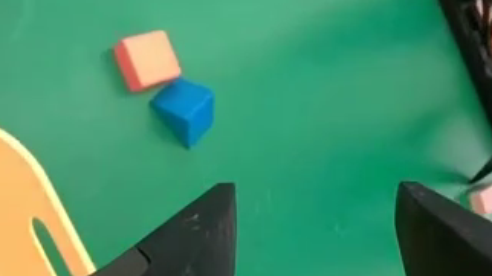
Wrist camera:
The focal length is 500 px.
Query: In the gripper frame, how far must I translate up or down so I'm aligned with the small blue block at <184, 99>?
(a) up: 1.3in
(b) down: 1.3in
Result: (b)
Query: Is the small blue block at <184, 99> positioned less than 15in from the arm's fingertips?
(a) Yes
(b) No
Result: (a)
